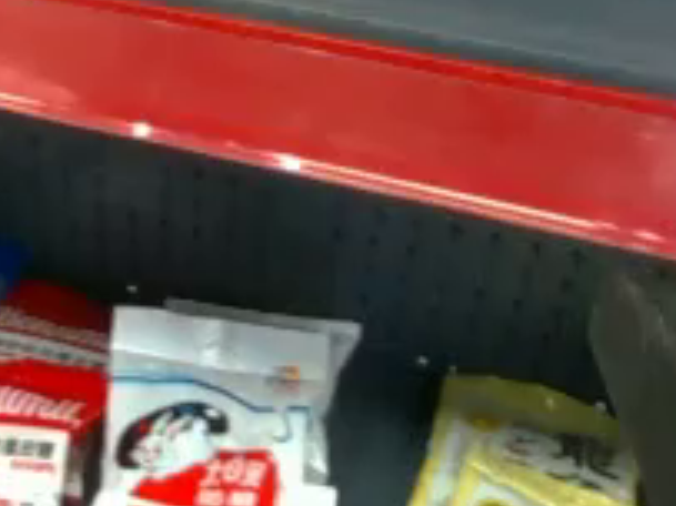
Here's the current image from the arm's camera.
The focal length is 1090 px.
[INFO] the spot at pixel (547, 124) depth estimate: 32 cm
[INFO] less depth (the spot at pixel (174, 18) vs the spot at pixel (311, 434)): The spot at pixel (174, 18)
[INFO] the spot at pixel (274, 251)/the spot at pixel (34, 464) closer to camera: The spot at pixel (34, 464)
